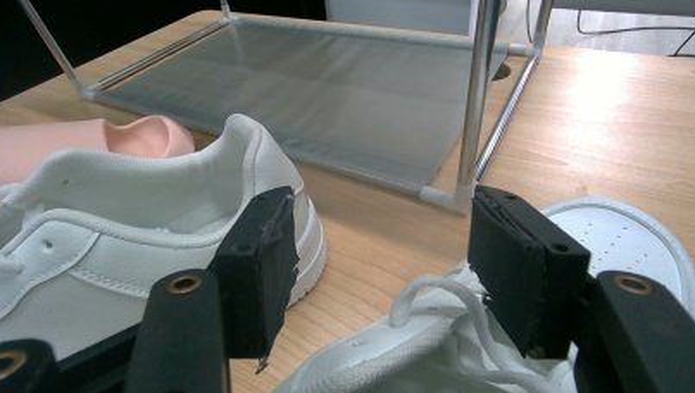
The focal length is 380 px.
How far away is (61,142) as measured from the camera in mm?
272

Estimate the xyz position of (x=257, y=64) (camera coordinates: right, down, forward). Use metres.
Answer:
(-0.113, -0.167, 0.473)

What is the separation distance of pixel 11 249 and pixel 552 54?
47.9 centimetres

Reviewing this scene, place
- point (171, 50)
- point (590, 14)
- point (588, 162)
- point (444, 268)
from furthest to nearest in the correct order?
point (590, 14) > point (171, 50) > point (588, 162) > point (444, 268)

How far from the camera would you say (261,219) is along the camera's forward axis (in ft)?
0.288

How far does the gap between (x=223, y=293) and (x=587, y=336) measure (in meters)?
0.069

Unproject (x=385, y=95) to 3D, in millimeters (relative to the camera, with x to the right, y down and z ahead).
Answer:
(39, -103, 382)

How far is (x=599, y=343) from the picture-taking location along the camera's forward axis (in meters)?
0.065

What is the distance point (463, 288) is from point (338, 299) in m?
0.130

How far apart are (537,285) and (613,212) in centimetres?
14.2

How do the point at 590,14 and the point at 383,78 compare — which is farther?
the point at 590,14

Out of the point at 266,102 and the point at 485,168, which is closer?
the point at 485,168

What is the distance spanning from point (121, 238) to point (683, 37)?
2.274 metres

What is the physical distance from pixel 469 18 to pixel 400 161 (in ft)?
5.133

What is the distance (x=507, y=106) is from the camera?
0.338m

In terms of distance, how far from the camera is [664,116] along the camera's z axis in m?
0.312

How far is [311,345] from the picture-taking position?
0.207 m

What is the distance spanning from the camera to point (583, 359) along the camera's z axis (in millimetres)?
68

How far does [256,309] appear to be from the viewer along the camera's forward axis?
0.248 feet

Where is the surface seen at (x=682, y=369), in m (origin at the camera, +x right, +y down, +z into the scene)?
(0.044, 0.023, 0.049)

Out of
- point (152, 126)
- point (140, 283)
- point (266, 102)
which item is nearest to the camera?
point (140, 283)

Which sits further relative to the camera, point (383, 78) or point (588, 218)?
point (383, 78)

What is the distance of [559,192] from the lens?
0.267 metres
